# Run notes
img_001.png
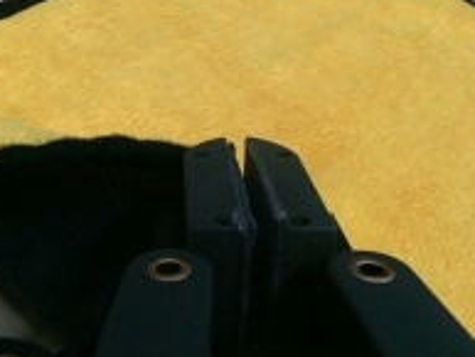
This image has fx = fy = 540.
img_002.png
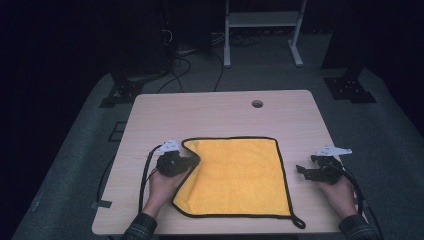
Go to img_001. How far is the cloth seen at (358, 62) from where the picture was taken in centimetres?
About 25.5 centimeters.
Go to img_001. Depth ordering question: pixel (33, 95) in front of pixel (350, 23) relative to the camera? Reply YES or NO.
YES
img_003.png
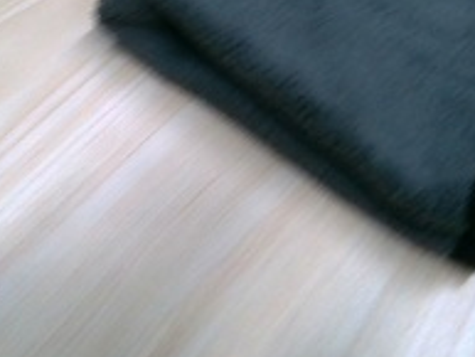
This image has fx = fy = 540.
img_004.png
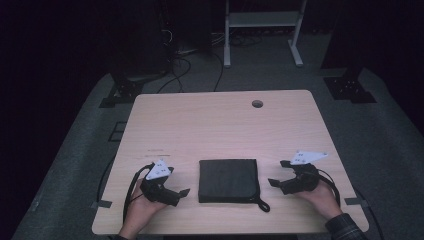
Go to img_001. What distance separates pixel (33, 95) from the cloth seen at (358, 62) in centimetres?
Best guess: 14.9 centimeters.
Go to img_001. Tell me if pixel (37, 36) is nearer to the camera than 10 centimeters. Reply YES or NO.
NO
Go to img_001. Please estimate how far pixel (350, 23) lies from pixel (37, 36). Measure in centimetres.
My estimate is 15.5 centimeters.
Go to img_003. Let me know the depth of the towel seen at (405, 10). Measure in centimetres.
20.7 centimeters from the camera.
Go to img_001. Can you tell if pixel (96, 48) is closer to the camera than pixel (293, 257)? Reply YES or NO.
NO
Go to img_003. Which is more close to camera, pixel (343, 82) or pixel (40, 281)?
Pixel (40, 281) sits closer.
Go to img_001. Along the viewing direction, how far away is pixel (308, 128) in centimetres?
Roughly 21.6 centimeters from the viewpoint.
